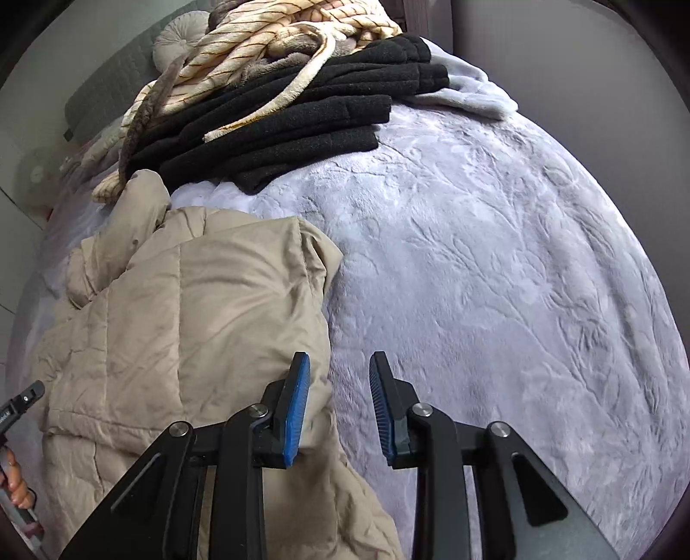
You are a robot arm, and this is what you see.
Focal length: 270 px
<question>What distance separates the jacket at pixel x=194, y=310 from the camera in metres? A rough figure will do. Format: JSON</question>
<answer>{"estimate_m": 0.14}</answer>
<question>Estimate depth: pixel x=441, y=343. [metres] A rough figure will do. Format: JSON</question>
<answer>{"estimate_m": 0.15}</answer>
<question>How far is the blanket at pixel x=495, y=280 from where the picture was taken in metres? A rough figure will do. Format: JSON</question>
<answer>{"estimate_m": 0.16}</answer>
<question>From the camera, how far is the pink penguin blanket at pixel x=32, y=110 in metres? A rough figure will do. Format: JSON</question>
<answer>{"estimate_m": null}</answer>
